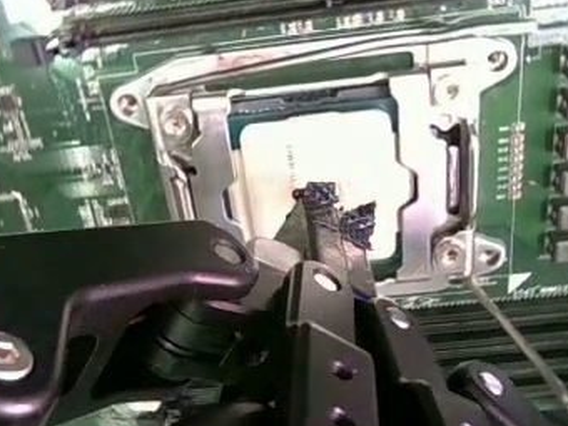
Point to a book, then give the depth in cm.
not in this picture
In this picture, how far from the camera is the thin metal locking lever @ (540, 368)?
roughly 20 cm
